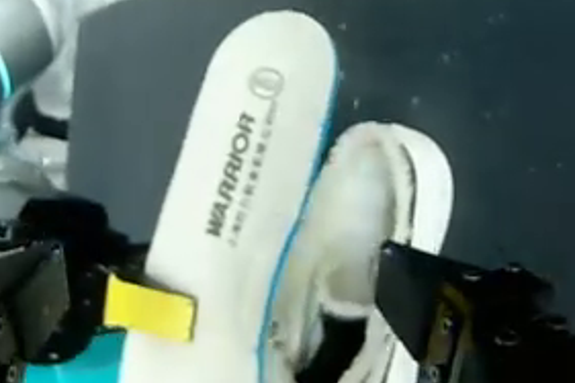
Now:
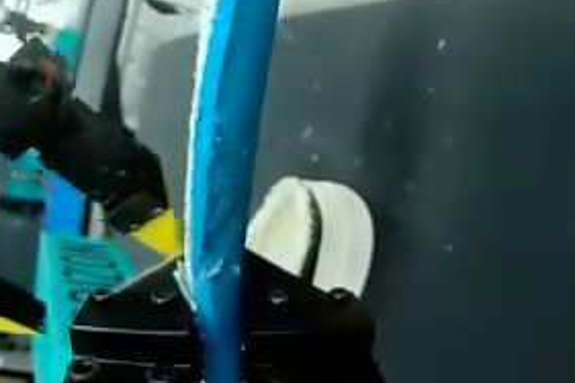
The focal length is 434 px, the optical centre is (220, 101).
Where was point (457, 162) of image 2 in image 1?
[532, 84]
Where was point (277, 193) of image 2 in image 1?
[348, 143]
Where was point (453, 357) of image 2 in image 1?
[562, 266]
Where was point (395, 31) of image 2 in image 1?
out of view
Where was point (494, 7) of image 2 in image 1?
out of view
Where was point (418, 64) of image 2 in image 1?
out of view
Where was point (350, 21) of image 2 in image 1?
out of view
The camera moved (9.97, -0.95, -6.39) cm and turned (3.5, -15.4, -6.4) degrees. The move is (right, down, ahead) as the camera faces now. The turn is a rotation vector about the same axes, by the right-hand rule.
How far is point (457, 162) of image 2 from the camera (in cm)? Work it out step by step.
Same point in image 1: (532, 84)
Lens distortion: too large to triangulate
Estimated depth ≈ 21.4 cm
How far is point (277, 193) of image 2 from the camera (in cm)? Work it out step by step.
Same point in image 1: (348, 143)
Lens distortion: small
Corrected for the turn = (348, 143) rotated by (-3.5, 15.4, 6.4) degrees = (483, 200)
Disparity in x = 483 - 277 = 206 px
Pixels from centre = 483 - 220 = 263 px
Depth = (focal length · move right - pixels from centre · move ahead) / disparity = (434 · 9.97 - 263 · (-6.39)) / 206 = (4326.98 - (-1680.57)) / 206 = 6007.55 / 206 = 29.2 cm
